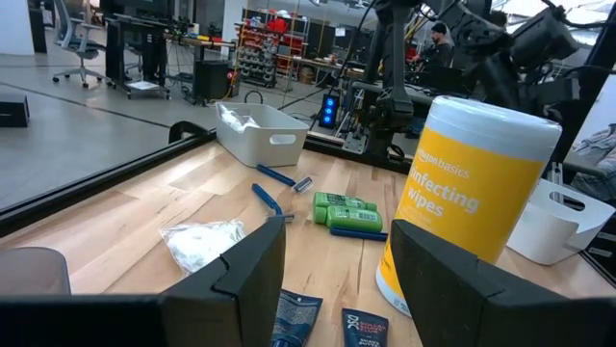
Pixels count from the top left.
Q1. How far and in which direction is the dark blue tube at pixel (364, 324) from the gripper's fingertips? Give it as x, y, z in m using camera axes x right, y down, z forward.
A1. (0.034, 0.104, 0.149)

Q2. In the camera's frame, with x right, y down, z forward, what is the (x, y, z) position of the green bottle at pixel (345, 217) in m?
A2. (0.043, 0.051, 0.393)

